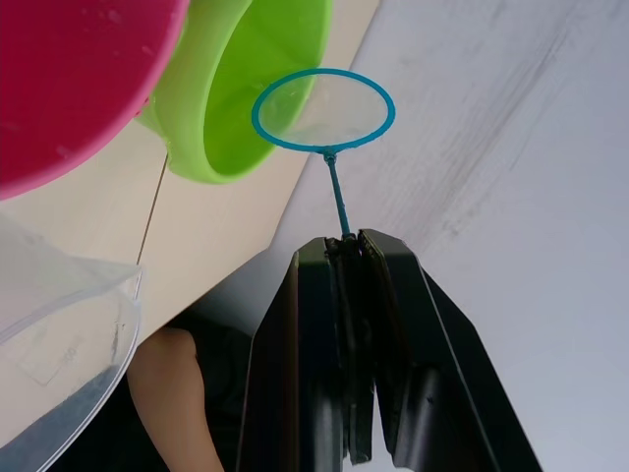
[INFO] the point at column 202, row 360 z distance from camera: 63.0 cm
[INFO] distance the point at column 442, row 106 to the point at column 404, row 91: 6.1 cm
[INFO] true distance the point at column 202, row 360 to the point at column 439, row 260: 42.2 cm
[INFO] measured depth of the point at column 442, row 106: 56.5 cm
